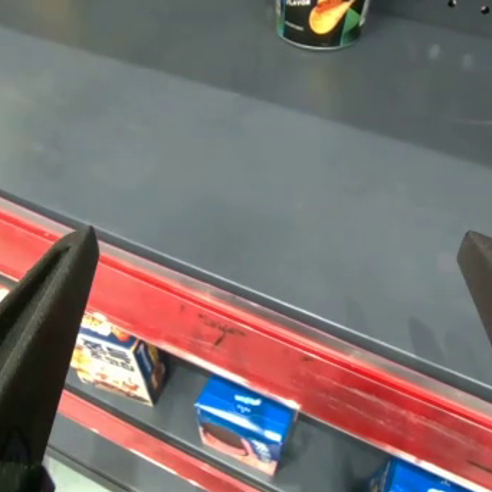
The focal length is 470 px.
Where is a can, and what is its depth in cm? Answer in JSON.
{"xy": [318, 23], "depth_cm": 31.9}
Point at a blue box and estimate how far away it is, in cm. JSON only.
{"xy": [245, 422], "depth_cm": 39.6}
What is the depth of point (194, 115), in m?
0.28
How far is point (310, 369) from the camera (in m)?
0.20
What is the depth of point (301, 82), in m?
0.29
